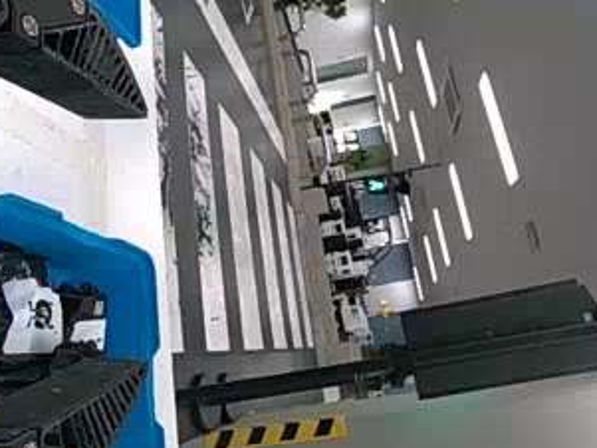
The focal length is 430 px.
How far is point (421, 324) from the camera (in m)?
1.699
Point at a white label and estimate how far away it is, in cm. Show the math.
Position in the image: (36, 332)
Edges: (32, 280), (32, 351)
Apparent size = 351 - 280 = 71 px
Physical size: about 6.0 cm
Depth = focal length * physical size / apparent size = 430 * 6.0 / 71 = 36.3 cm
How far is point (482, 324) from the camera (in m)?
1.639
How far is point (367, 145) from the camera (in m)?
7.622
